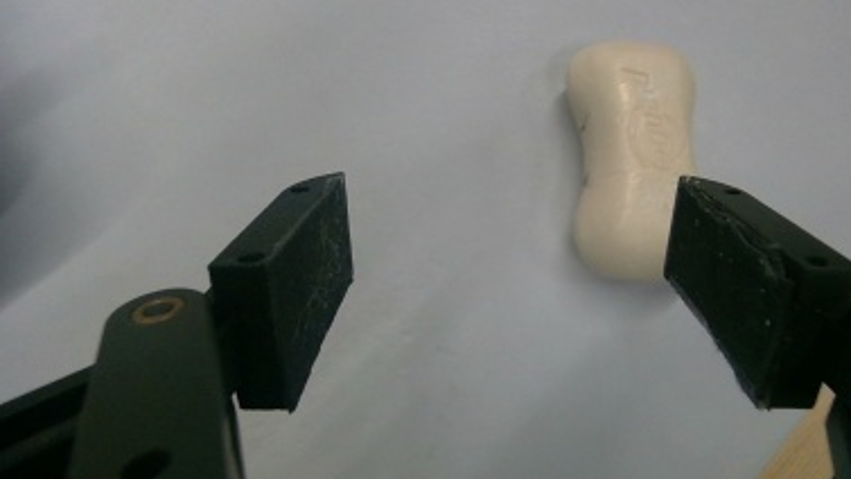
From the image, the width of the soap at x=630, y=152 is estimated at 3.8 centimeters.
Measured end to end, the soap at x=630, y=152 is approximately 8.8 centimeters.
